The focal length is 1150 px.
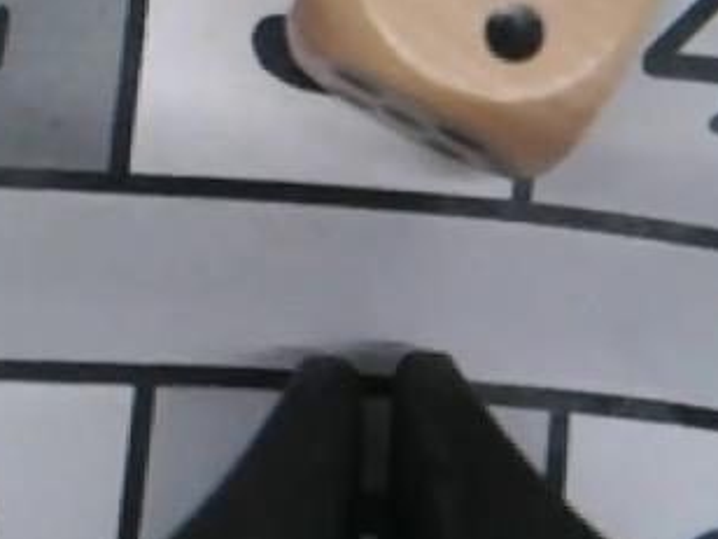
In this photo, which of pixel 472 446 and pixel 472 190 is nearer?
pixel 472 446

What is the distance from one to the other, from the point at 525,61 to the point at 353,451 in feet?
0.122

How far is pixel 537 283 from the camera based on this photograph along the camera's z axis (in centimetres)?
13.0

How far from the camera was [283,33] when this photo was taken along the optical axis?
0.128m

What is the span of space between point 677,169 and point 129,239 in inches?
2.45

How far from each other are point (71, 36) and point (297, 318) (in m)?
0.041

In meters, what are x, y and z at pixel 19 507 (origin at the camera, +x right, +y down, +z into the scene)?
(-0.037, 0.026, 0.127)

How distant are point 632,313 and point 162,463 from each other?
0.055 m

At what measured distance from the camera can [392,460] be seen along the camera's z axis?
11.3 cm

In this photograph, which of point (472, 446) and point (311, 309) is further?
point (311, 309)

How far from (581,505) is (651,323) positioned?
2.2cm

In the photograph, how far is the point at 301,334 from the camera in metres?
0.129

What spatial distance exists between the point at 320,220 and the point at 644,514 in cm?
4.8

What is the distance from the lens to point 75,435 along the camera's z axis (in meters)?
0.127

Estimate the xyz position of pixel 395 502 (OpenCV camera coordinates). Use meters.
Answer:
(0.003, 0.022, 0.114)

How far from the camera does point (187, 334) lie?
128mm

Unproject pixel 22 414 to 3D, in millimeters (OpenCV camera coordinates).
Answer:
(-37, 16, 127)

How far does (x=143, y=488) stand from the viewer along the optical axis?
0.419ft

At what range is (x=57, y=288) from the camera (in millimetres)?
127

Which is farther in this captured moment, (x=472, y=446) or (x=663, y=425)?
(x=663, y=425)

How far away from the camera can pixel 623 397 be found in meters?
0.131
